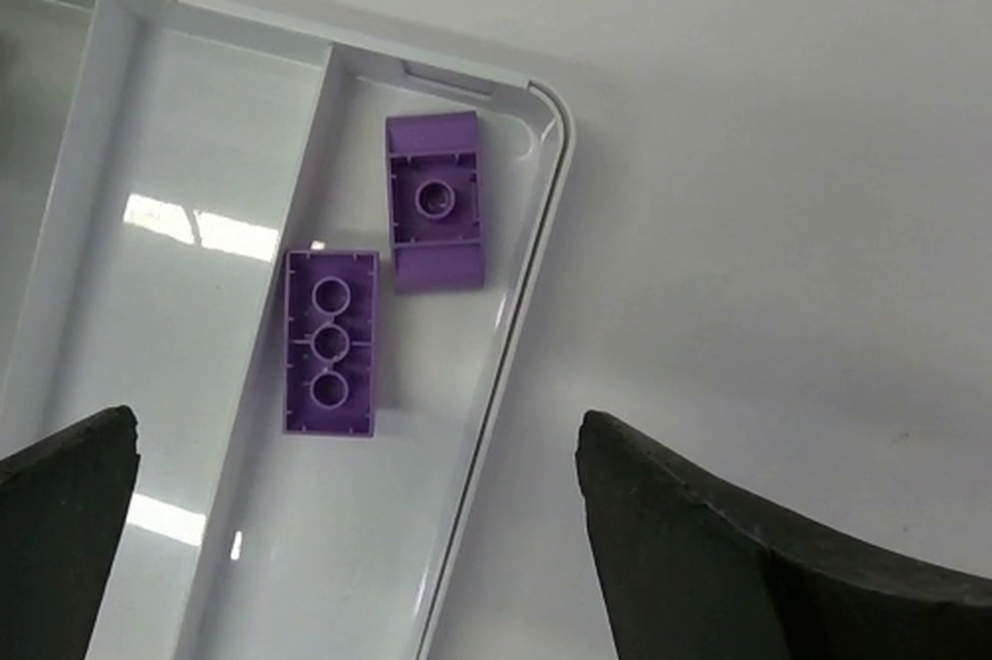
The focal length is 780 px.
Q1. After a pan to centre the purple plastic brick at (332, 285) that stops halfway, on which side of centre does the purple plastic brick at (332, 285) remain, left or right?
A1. left

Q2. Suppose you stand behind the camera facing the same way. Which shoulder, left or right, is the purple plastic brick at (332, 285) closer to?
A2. left

